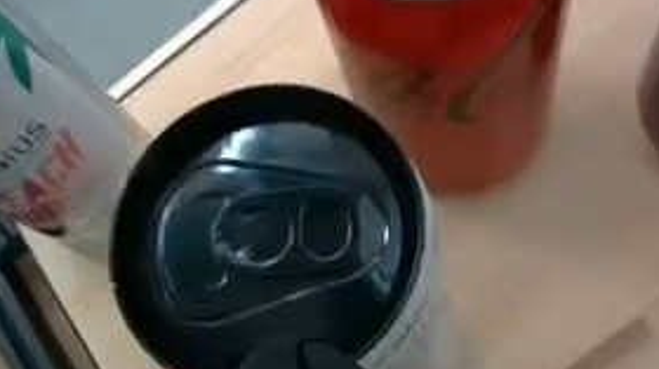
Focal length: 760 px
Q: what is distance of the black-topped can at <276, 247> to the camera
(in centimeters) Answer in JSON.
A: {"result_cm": 13}
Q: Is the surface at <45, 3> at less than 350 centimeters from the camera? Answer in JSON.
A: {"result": true}
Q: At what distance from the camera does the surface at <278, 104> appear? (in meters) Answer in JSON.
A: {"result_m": 0.14}
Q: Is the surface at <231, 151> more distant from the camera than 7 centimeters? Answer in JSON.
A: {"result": true}
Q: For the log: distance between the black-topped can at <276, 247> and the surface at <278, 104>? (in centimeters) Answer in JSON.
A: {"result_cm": 3}
